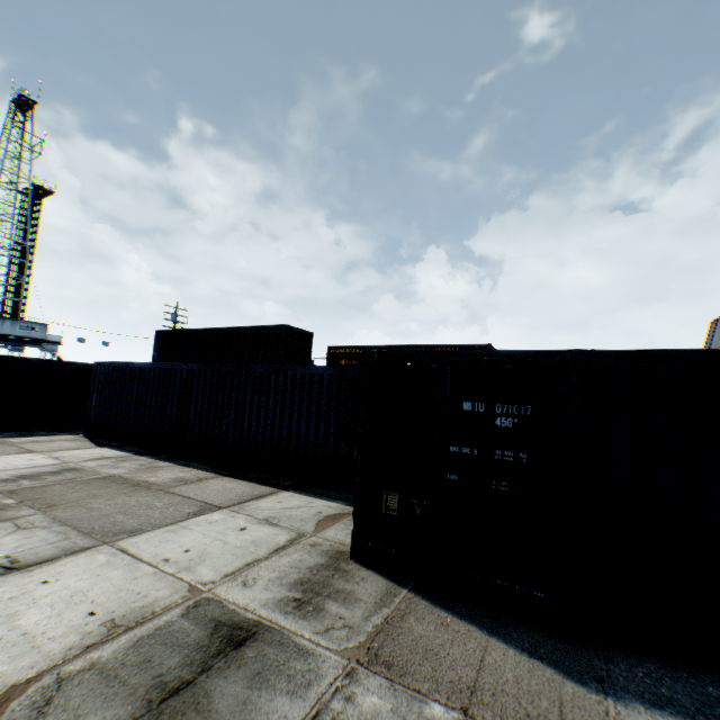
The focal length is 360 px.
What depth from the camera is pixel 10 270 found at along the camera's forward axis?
44.6m

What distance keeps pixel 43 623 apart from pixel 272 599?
2.12 meters

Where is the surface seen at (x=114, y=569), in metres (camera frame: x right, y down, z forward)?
(-3.03, 2.58, 4.43)

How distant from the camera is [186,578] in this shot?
4.34 metres

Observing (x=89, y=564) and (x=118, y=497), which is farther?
(x=118, y=497)

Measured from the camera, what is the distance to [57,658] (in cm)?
299

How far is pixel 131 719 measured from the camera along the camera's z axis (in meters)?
2.50

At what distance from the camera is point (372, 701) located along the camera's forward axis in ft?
9.09

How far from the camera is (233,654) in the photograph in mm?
3166

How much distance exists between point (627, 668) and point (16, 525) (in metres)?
8.03

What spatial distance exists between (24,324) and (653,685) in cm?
5425

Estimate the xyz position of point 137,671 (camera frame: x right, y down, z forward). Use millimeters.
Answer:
(-1799, 2518, 2914)

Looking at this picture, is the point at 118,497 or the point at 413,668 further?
the point at 118,497

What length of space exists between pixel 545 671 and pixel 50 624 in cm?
458

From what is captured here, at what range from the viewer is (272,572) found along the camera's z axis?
4.63 m

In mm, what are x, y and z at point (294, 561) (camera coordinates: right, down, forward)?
(-903, 2772, 4941)

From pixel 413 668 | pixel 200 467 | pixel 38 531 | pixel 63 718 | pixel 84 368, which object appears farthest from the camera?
pixel 84 368

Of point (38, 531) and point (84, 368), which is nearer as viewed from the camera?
point (38, 531)

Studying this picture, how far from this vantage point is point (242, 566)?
4727 millimetres

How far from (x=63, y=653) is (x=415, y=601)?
11.0 feet

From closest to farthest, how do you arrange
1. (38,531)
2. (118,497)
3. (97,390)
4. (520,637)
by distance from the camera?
(520,637), (38,531), (118,497), (97,390)

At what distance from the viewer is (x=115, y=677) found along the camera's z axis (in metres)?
2.83

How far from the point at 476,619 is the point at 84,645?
3.77 meters
